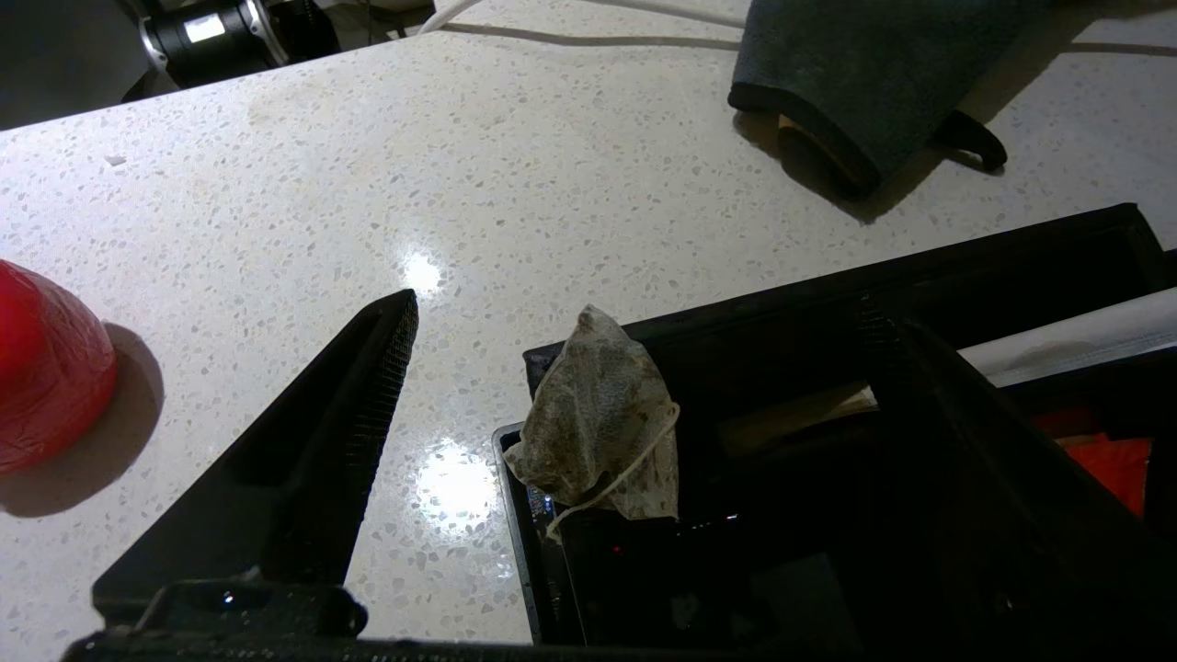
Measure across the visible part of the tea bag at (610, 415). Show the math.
True span ~ 3.4 cm
Edges: (521, 432), (674, 404)
Span in pixels = sqrt((674 - 521)**2 + (432 - 404)**2) = 156 px
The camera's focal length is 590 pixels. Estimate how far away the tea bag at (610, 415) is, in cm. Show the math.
Depth = focal length * true span / span in pixels = 590 * 3.4 / 156 = 12.9 cm
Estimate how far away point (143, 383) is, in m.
0.248
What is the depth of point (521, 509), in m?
0.200
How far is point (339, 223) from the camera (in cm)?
27.8
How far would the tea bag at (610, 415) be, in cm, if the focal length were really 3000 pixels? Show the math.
Depth = focal length * true span / span in pixels = 3000 * 3.4 / 156 = 65.4 cm
